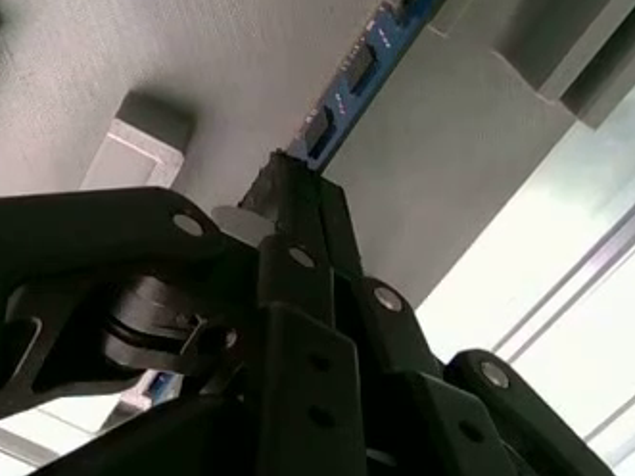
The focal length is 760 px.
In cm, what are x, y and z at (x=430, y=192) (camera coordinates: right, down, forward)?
(2.6, -1.1, 18.4)

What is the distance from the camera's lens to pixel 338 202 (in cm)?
15.8

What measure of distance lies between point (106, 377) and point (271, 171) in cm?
6.4

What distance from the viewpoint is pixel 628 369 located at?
22.1 centimetres

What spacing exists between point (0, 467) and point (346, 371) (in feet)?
0.58

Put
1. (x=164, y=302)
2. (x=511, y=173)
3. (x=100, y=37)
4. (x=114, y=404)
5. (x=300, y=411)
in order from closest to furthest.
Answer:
(x=300, y=411), (x=164, y=302), (x=100, y=37), (x=511, y=173), (x=114, y=404)

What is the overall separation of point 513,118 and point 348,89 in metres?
0.04

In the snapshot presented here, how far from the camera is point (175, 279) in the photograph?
0.11 m

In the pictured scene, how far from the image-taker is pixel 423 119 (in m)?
0.17

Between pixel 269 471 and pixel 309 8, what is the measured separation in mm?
112

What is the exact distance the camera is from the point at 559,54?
0.15 metres

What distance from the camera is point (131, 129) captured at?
15.9cm

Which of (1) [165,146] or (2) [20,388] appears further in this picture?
(1) [165,146]

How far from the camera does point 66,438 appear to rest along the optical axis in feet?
0.75

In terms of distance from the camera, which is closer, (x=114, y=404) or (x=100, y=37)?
(x=100, y=37)

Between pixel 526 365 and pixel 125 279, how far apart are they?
0.14 m

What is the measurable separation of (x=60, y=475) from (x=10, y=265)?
28 mm

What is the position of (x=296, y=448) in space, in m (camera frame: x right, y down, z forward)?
(-0.002, 0.022, 0.079)

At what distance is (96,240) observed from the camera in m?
0.10

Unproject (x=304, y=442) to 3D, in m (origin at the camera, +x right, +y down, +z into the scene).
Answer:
(-0.002, 0.022, 0.081)

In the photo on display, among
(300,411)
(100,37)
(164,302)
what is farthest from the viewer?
(100,37)

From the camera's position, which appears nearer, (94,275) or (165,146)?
(94,275)

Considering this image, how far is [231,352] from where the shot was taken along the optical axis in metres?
0.11
